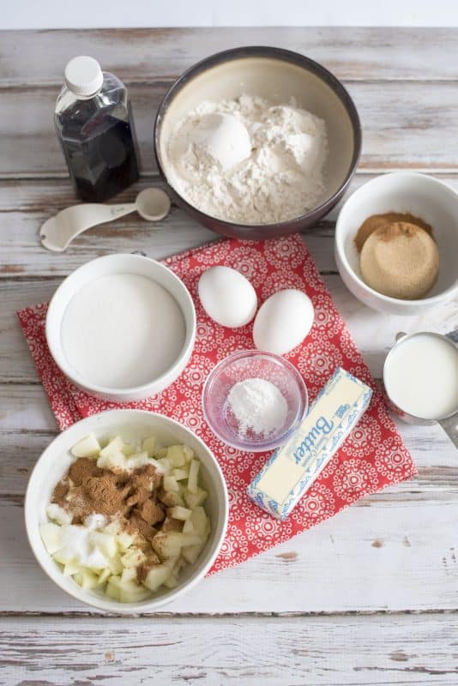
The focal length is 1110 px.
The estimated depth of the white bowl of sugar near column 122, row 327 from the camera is 87.0 cm.
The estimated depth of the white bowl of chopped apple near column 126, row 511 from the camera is 81.3 cm.
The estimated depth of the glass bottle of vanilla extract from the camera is 85.9 cm.
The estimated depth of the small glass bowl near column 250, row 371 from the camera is 88.0 cm.
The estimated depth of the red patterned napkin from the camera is 88.7 cm.
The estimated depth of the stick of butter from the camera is 83.1 cm.
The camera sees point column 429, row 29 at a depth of 98.8 cm.
